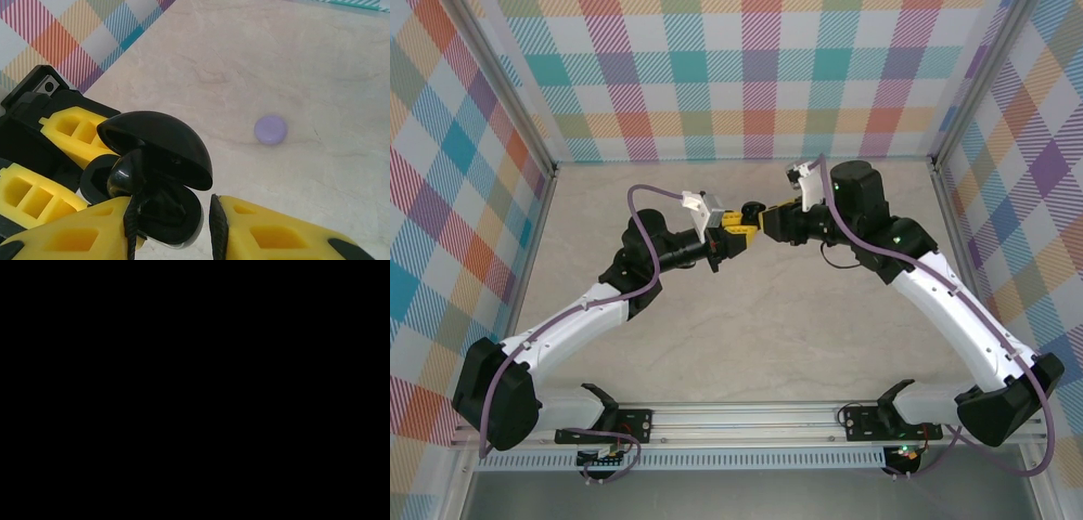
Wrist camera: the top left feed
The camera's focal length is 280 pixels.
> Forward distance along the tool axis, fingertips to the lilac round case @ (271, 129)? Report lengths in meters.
0.31 m.
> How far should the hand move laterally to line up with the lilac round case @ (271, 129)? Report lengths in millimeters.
Right: 160 mm.
